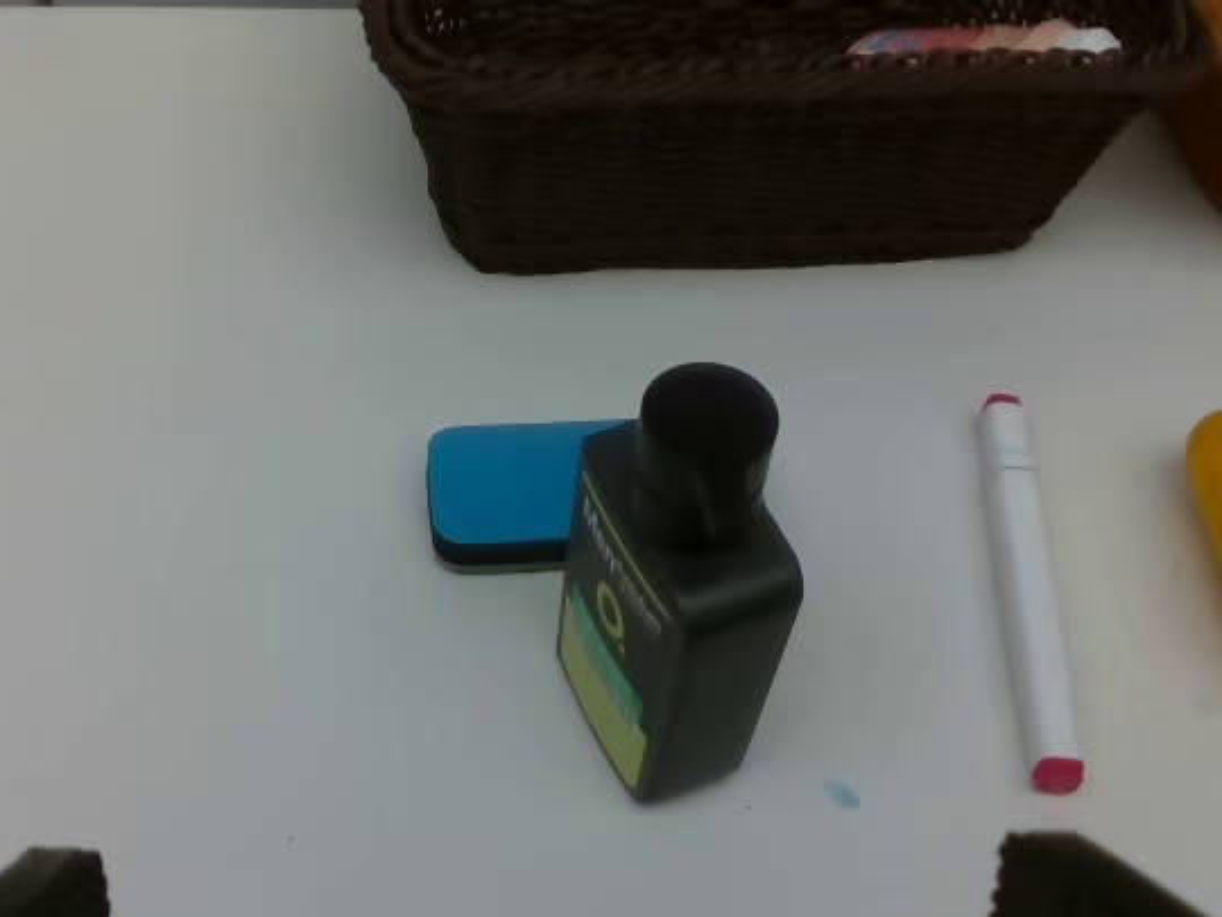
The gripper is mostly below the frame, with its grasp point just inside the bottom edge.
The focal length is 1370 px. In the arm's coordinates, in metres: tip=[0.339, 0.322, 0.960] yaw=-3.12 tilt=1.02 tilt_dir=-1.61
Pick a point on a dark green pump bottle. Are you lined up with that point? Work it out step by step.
Dark green pump bottle: pixel (682, 578)
Spot straight below the gripper: below the image
Offset right in the image ≈ 0.052 m
Offset up in the image ≈ 0.135 m
Image right, in the arm's axes = (cos(yaw), sin(yaw)) = (cos(-3.12), sin(-3.12)) = (-1.000, -0.022)
Image up, in the arm's axes = (-sin(yaw), cos(yaw)) = (0.022, -1.000)
Move = offset right × image right + offset up × image up = 0.052 × (-1.000, -0.022) + 0.135 × (0.022, -1.000) = (-0.049, -0.136) m
Goal = tip + move = (0.339, 0.322) + (-0.049, -0.136) = (0.290, 0.186) m
Length of the move = √((-0.049)² + (-0.136)²) = 0.145 m
Lined up (within 0.02 m)? 0.145 ≥ 0.02, so no
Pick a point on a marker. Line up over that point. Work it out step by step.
Marker: pixel (1012, 496)
Spot straight below the gripper: below the image
Offset right in the image ≈ 0.188 m
Offset up in the image ≈ 0.231 m
Image right, in the arm's axes = (cos(yaw), sin(yaw)) = (cos(-3.12), sin(-3.12)) = (-1.000, -0.022)
Image up, in the arm's axes = (-sin(yaw), cos(yaw)) = (0.022, -1.000)
Move = offset right × image right + offset up × image up = 0.188 × (-1.000, -0.022) + 0.231 × (0.022, -1.000) = (-0.183, -0.235) m
Goal = tip + move = (0.339, 0.322) + (-0.183, -0.235) = (0.156, 0.087) m
Length of the move = √((-0.183)² + (-0.235)²) = 0.298 m
Lined up before the move (within 0.02 m)? 0.298 ≥ 0.02, so no
